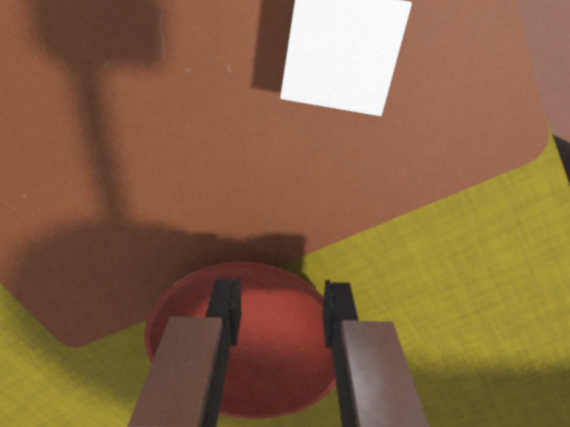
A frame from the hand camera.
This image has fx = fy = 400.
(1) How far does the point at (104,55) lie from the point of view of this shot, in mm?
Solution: Around 184 mm.
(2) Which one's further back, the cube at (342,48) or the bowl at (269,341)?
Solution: The bowl sits farther back.
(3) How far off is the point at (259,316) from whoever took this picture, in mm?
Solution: That's 245 mm.
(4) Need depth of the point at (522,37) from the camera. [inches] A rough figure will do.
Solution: Roughly 7 in.
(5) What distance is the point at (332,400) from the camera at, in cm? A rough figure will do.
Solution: That's 28 cm.
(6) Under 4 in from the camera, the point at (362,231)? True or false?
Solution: False.
